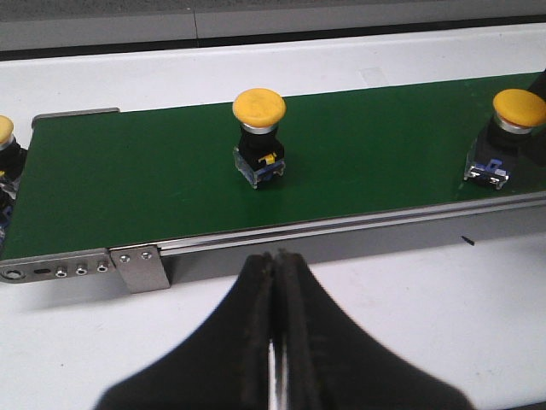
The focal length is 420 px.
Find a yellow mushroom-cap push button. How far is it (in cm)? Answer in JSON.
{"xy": [258, 107], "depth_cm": 29.7}
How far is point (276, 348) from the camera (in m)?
0.10
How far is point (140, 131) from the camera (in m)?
0.38
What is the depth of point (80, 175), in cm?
34.9
